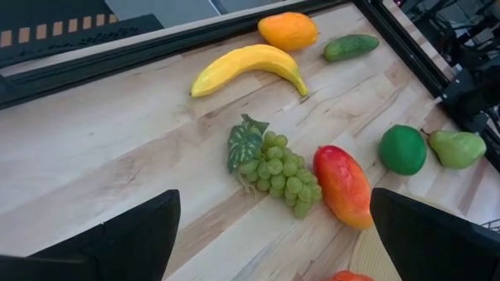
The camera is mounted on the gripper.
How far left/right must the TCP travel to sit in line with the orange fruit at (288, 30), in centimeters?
right 4.9

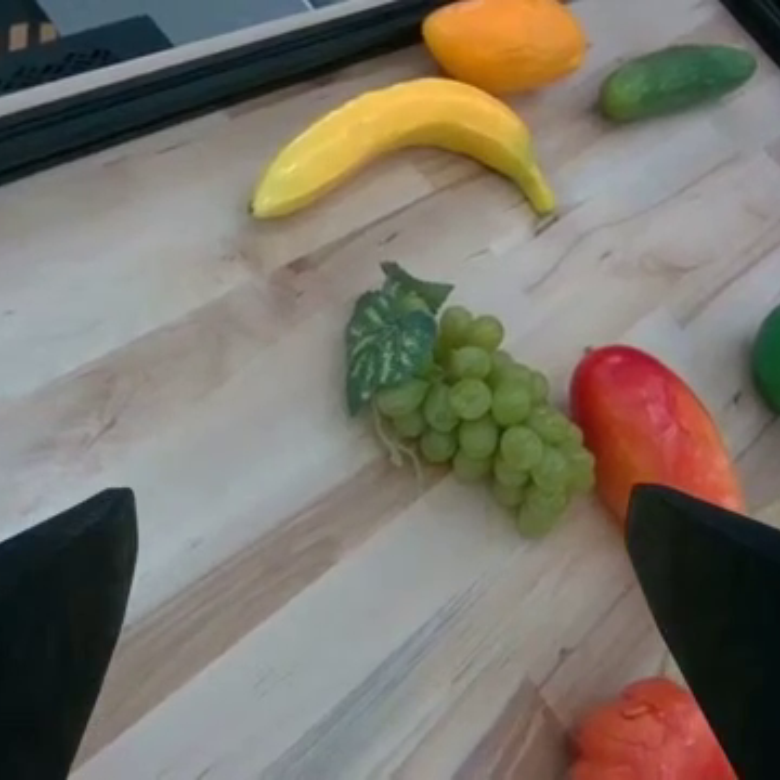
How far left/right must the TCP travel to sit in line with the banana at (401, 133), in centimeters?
right 3.4

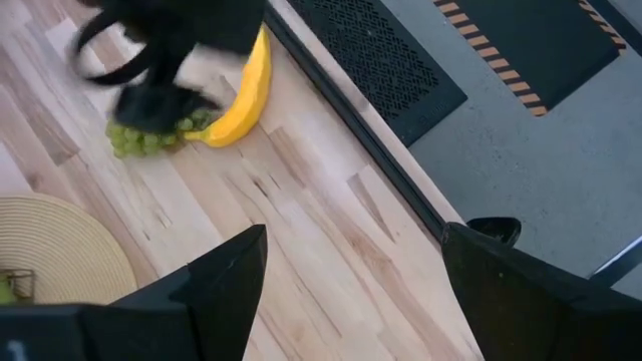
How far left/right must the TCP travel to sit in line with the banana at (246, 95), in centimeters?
left 11.3

